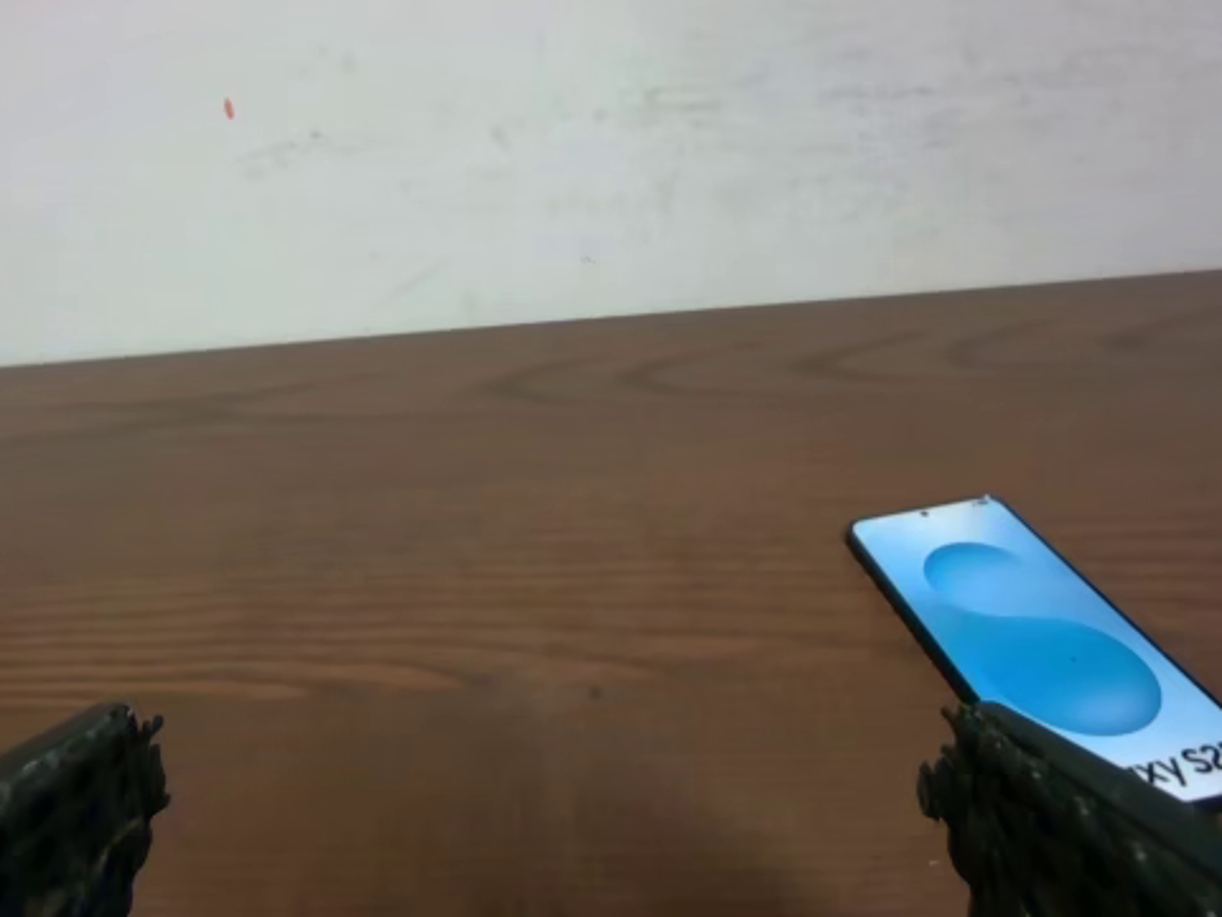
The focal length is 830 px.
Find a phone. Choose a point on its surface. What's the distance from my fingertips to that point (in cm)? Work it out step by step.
Where the fingertips would meet: pixel (530, 752), depth ~ 9.5 cm
Phone: pixel (1032, 645), depth ~ 30.1 cm
Ahead = object depth - fingertip depth = 30.1 - 9.5 = 20.6 cm
Right of the fingertips ~ 18.2 cm
Down from the fingertips ~ 3.5 cm
Total distance = sqrt(ahead**2 + right**2 + down**2) = sqrt(20.6**2 + 18.2**2 + 3.5**2) = 27.7 cm
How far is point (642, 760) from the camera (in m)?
0.28
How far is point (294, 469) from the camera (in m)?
0.47
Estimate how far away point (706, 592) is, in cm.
35.4
